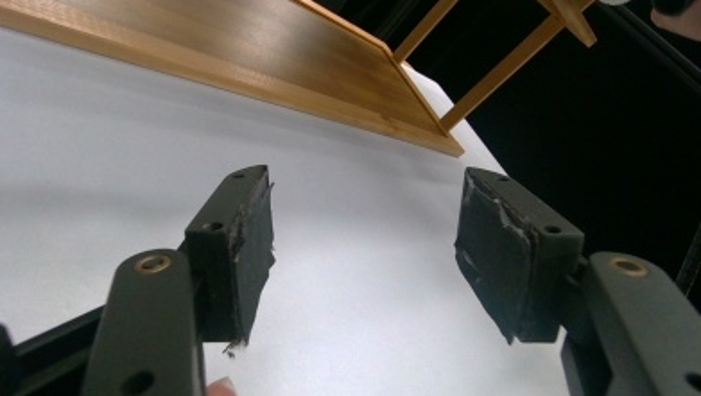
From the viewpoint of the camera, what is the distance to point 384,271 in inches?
9.92

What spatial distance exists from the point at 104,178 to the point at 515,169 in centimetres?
129.6

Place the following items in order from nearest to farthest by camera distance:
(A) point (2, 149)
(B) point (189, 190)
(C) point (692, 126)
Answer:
(A) point (2, 149) < (B) point (189, 190) < (C) point (692, 126)

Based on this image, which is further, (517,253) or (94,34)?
(94,34)

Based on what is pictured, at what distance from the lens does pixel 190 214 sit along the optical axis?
0.180m

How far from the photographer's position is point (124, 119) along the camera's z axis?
0.189m

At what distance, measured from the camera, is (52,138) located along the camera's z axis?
158mm

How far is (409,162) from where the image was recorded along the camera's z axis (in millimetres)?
395

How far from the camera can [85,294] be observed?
13.0 centimetres

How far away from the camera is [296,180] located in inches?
9.89

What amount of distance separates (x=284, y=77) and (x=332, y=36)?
0.593 ft

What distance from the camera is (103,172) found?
0.537 ft

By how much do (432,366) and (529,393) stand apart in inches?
4.11

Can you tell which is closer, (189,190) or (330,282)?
(189,190)

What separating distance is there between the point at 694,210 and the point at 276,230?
123.0 centimetres

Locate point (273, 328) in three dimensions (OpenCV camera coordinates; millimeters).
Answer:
(-34, 58, 172)

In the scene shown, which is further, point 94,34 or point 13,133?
point 94,34

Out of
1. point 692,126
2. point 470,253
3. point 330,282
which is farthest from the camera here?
point 692,126

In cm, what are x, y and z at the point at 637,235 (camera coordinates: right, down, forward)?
(79.2, 10.4, 108.2)

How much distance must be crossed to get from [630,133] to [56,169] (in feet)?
4.315

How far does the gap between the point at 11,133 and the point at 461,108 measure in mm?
460

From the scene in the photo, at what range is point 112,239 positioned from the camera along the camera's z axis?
0.148 meters

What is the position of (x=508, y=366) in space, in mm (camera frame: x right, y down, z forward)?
(114, 122, 281)
